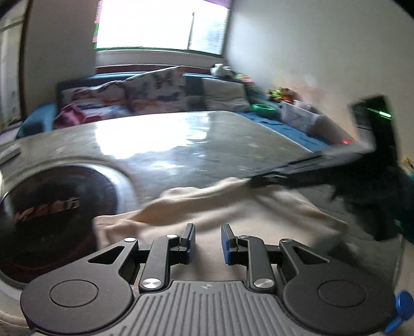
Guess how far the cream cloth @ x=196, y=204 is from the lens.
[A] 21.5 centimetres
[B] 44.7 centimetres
A
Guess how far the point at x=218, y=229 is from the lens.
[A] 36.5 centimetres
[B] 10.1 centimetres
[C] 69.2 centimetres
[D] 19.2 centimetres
D
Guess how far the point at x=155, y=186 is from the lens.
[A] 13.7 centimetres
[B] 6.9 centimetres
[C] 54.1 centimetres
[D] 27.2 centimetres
D
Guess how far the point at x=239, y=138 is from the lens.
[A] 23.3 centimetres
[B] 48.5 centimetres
B
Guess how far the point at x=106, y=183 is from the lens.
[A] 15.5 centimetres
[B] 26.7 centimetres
B
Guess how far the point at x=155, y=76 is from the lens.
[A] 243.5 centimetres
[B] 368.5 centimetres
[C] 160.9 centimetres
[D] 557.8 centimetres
C
